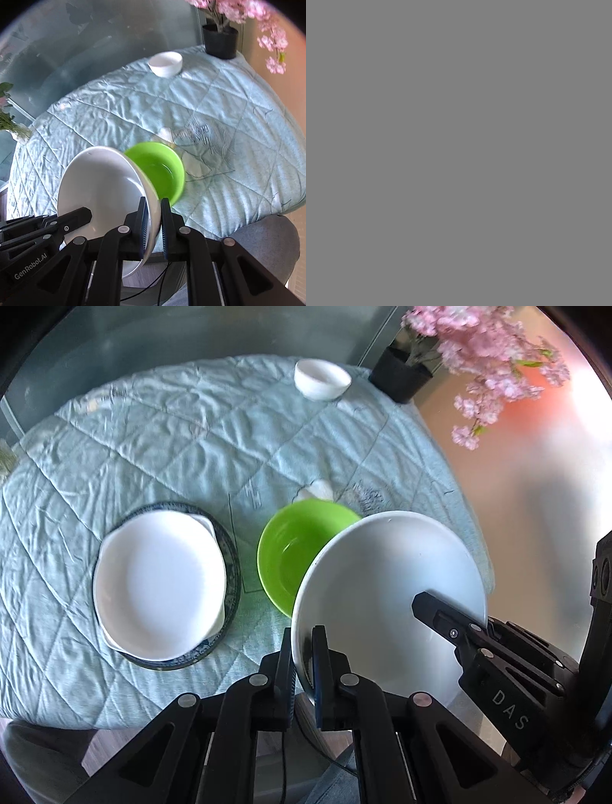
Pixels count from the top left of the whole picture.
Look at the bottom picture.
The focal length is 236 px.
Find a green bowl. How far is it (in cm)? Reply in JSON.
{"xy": [298, 552], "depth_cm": 26.1}
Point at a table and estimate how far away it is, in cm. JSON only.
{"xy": [215, 440], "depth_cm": 27.6}
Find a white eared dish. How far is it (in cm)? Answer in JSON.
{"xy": [161, 582], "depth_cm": 21.5}
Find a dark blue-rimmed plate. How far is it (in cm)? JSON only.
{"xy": [230, 559], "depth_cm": 24.1}
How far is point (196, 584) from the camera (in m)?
0.225
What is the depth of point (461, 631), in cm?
10.6
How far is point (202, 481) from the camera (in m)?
0.260
